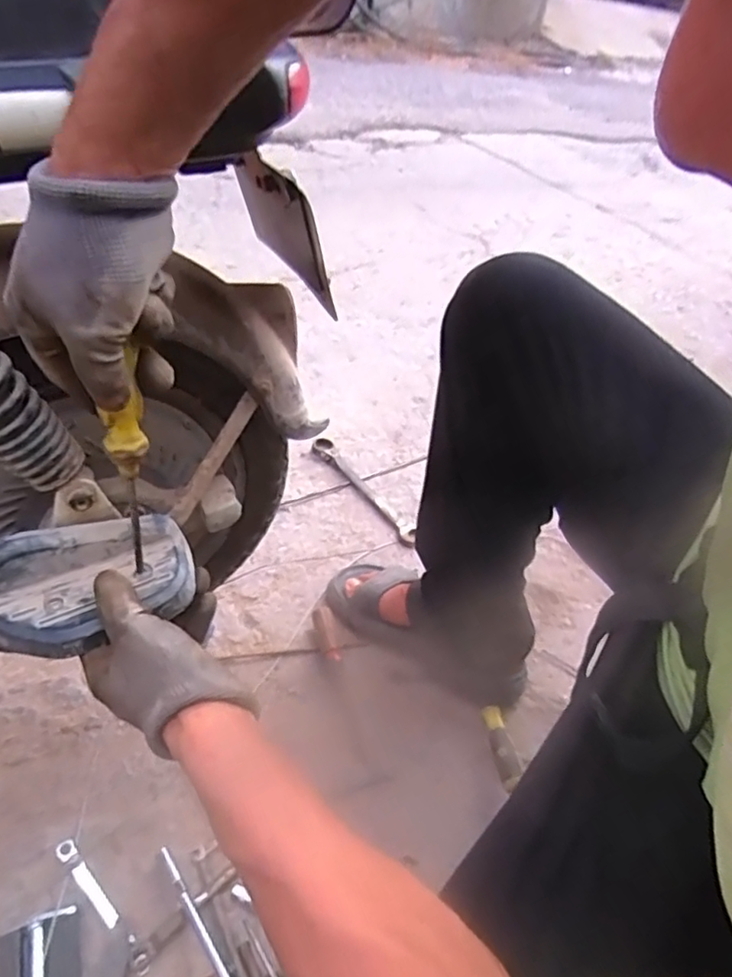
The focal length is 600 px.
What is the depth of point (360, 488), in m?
1.044
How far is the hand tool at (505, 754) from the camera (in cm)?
70.9
